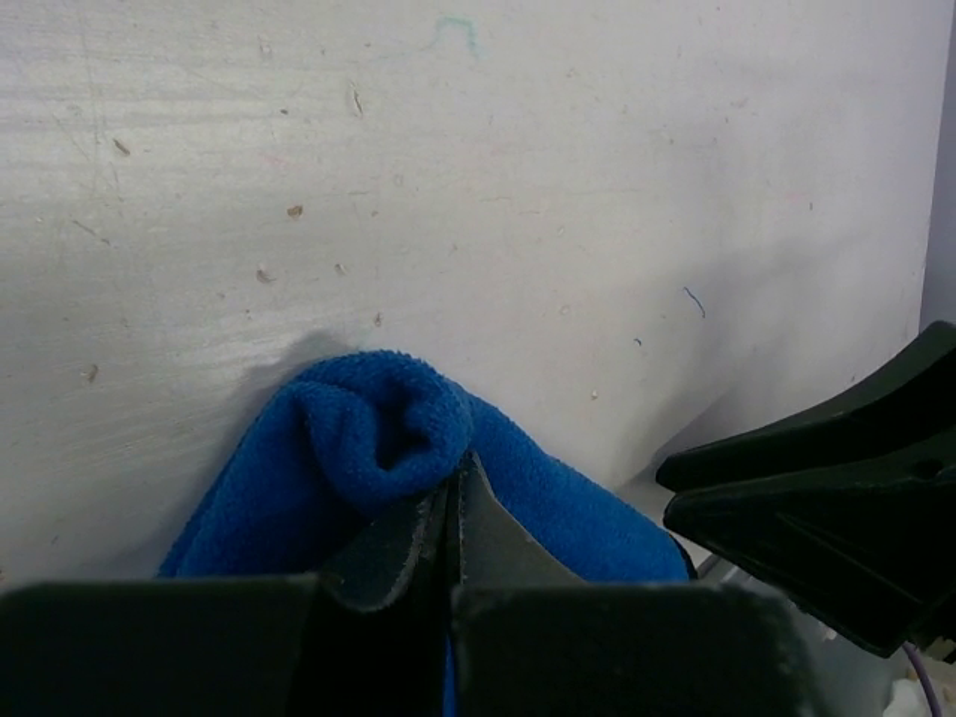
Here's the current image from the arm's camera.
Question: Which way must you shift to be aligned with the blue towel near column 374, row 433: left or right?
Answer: left

